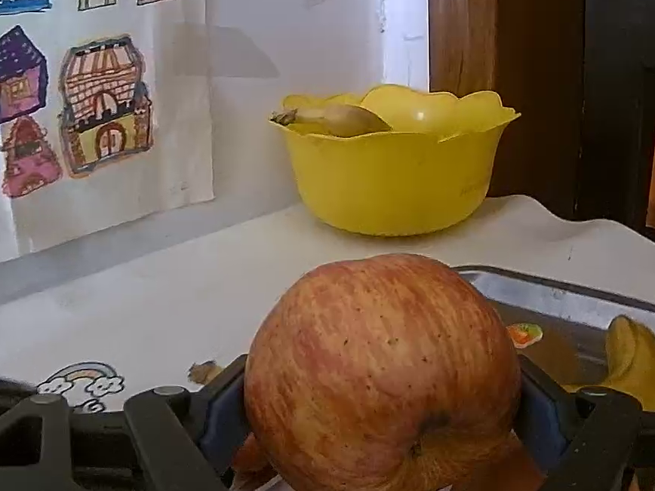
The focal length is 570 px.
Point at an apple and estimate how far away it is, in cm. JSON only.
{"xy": [382, 382], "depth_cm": 9.8}
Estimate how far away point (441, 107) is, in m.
0.55
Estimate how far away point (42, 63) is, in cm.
35.2
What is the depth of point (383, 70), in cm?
62.0
